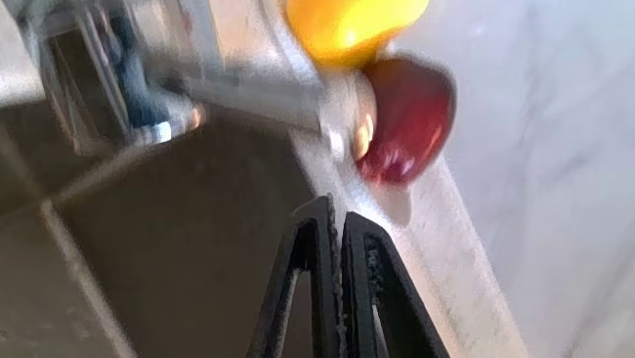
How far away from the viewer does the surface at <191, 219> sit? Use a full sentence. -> The surface at <191, 219> is at a depth of 47 cm.
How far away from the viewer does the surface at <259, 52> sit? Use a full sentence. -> The surface at <259, 52> is at a depth of 43 cm.
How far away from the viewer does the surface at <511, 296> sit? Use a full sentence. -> The surface at <511, 296> is at a depth of 54 cm.
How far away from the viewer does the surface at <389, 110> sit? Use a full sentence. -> The surface at <389, 110> is at a depth of 43 cm.
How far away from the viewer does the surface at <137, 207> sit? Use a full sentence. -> The surface at <137, 207> is at a depth of 48 cm.
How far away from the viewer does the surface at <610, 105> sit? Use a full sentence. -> The surface at <610, 105> is at a depth of 49 cm.
